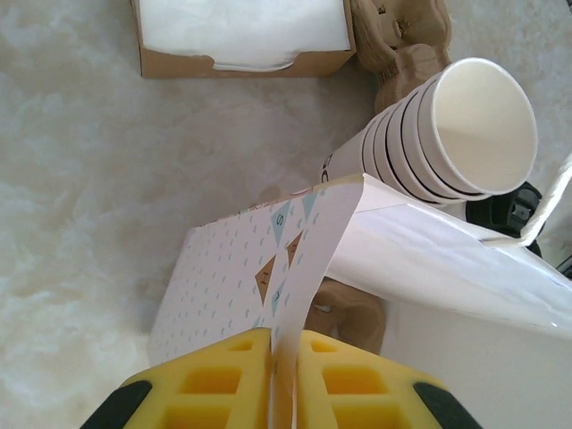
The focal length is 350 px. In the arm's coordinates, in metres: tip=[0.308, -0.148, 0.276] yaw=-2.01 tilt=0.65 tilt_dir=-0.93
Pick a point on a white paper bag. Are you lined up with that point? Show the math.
White paper bag: pixel (429, 259)
Where the gripper would land if lowered straight down: (279, 343)
Offset right in the image ~ 0.085 m
Offset up in the image ~ 0.022 m
Image right, in the arm's axes = (cos(yaw), sin(yaw)) = (cos(-2.01), sin(-2.01)) = (-0.425, -0.905)
Image up, in the arm's axes = (-sin(yaw), cos(yaw)) = (0.905, -0.425)
Move = offset right * image right + offset up * image up = 0.085 * (-0.425, -0.905) + 0.022 * (0.905, -0.425) = (-0.016, -0.086) m
New position = tip + move = (0.308, -0.148) + (-0.016, -0.086) = (0.292, -0.234) m
Distance to move = sqrt((-0.016)**2 + (-0.086)**2) = 0.087 m
Lined up (within 0.02 m)? 0.087 >= 0.02, so no
